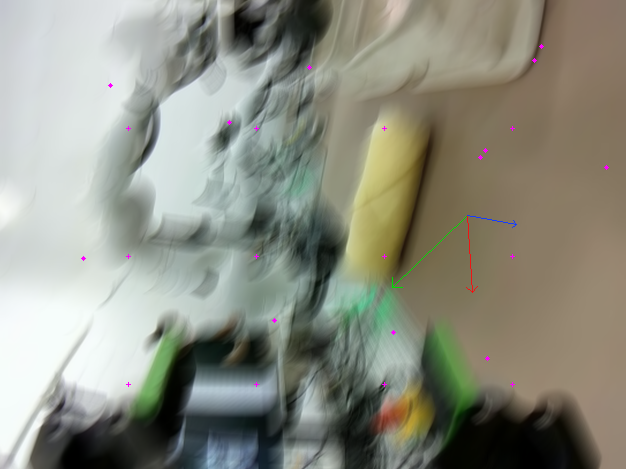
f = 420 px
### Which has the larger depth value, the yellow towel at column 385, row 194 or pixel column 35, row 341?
pixel column 35, row 341

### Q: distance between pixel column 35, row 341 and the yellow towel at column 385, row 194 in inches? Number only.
151.1

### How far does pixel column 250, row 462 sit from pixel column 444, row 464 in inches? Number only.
49.8

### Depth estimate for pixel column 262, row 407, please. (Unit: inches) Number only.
52.3

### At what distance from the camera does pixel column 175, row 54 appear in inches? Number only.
26.3

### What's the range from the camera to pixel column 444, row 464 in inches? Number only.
3.0

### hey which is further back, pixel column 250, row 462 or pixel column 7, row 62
pixel column 7, row 62

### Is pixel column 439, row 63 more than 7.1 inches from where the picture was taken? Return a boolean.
true

